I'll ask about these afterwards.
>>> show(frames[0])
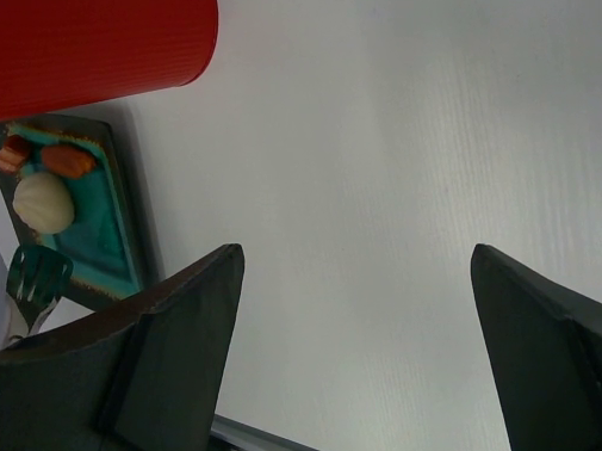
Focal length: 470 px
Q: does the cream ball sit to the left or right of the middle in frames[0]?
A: left
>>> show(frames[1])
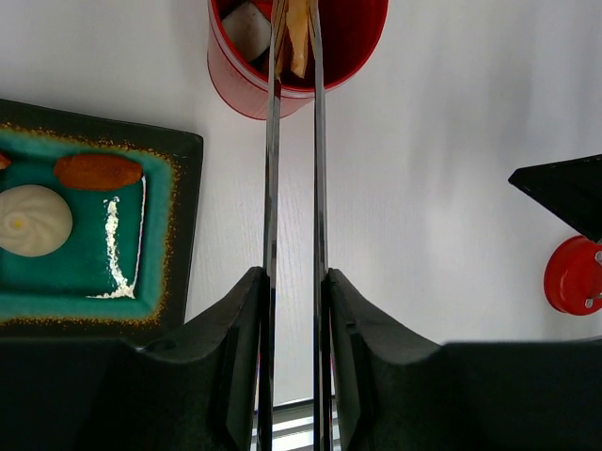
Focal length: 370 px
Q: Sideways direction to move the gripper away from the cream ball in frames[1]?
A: right
